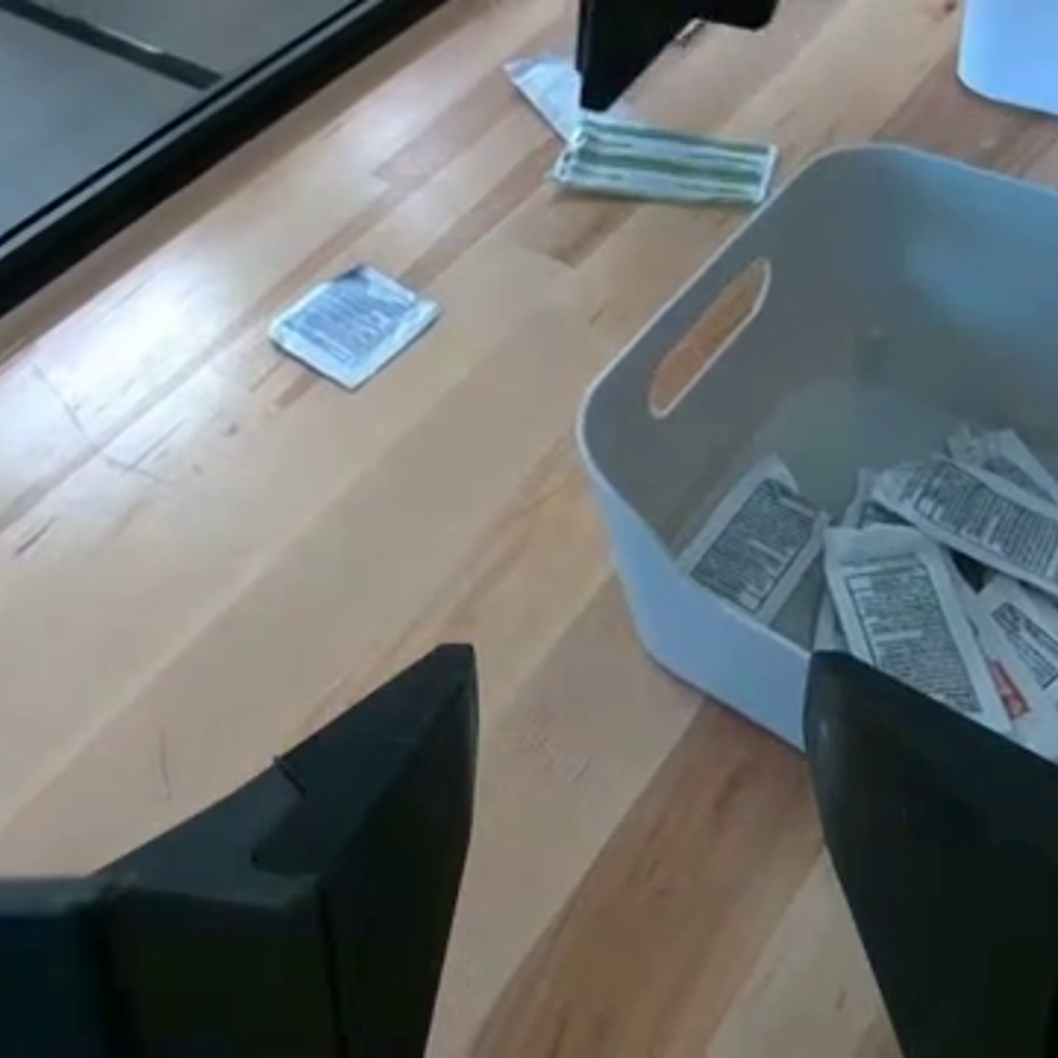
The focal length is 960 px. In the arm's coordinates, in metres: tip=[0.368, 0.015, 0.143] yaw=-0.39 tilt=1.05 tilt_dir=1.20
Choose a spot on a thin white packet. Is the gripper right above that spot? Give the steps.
Thin white packet: at (750, 553)
Where the gripper would land: (639, 1014)
Offset right in the picture ≈ 0.037 m
Offset up in the picture ≈ 0.117 m
Picture right, in the arm's axes = (cos(yaw), sin(yaw)) = (cos(-0.39), sin(-0.39)) = (0.925, -0.380)
Picture up, in the arm's axes = (-sin(yaw), cos(yaw)) = (0.380, 0.925)
Move = offset right * picture right + offset up * picture up = 0.037 * (0.925, -0.380) + 0.117 * (0.380, 0.925) = (0.079, 0.094) m
New position = tip + move = (0.368, 0.015) + (0.079, 0.094) = (0.447, 0.109) m
Distance to move = sqrt(0.079^2 + 0.094^2) = 0.123 m
Lined up (within 0.02 m)? 0.123 >= 0.02, so no
